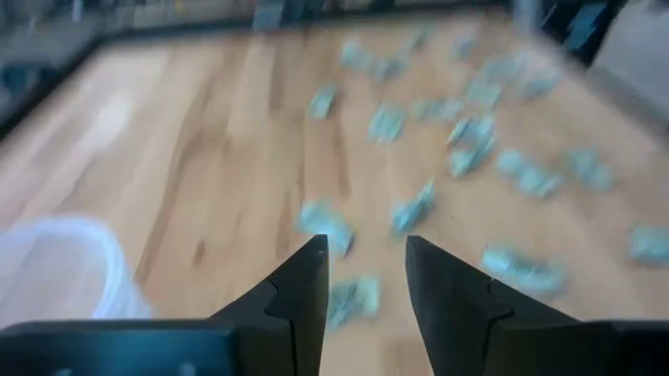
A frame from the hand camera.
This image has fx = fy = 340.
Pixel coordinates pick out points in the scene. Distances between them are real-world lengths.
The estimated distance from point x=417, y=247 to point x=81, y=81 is 59.8 cm.
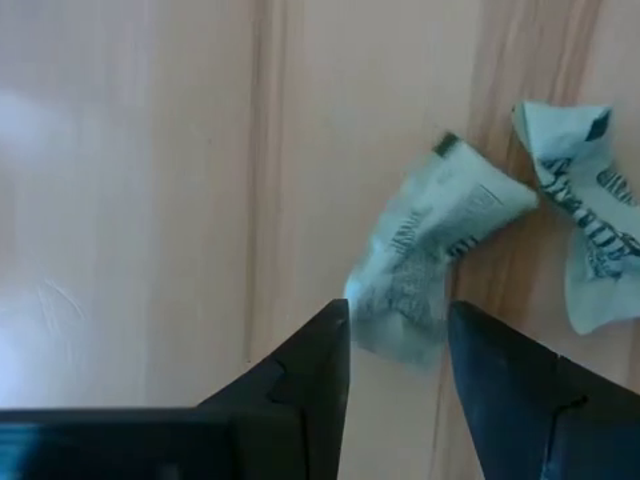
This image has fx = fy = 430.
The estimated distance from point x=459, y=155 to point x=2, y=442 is 9.1 cm.
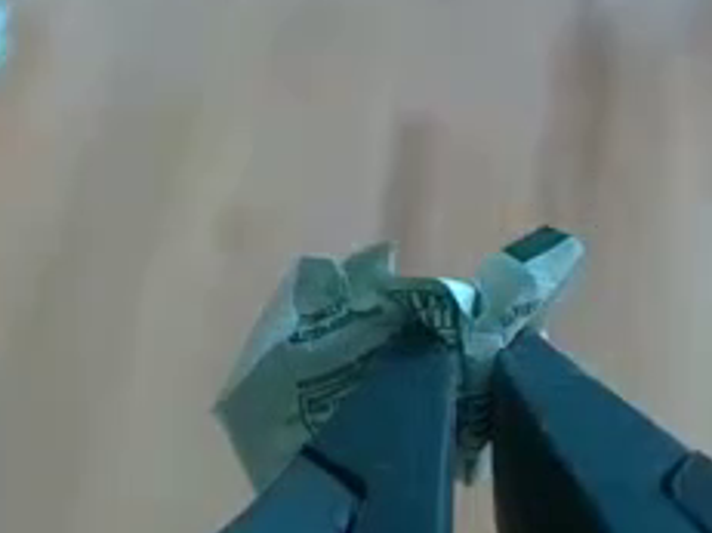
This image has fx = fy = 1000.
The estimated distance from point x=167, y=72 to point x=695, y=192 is 15.4 cm.
